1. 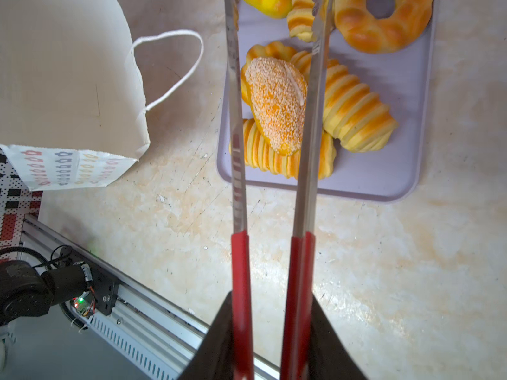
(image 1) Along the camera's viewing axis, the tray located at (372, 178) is 245 millimeters out.
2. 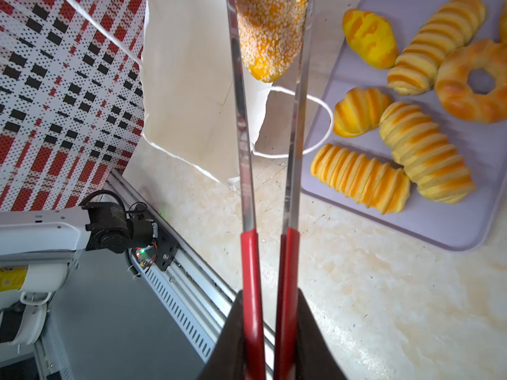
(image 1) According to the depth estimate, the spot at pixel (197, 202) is 368 millimeters from the camera.
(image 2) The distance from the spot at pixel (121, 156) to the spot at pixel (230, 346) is 818 millimeters.
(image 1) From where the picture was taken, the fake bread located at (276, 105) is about 208 millimeters away.
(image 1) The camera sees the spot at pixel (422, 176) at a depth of 225 millimeters.
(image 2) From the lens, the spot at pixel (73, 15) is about 538 millimeters away.
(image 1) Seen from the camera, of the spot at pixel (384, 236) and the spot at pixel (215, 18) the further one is the spot at pixel (215, 18).
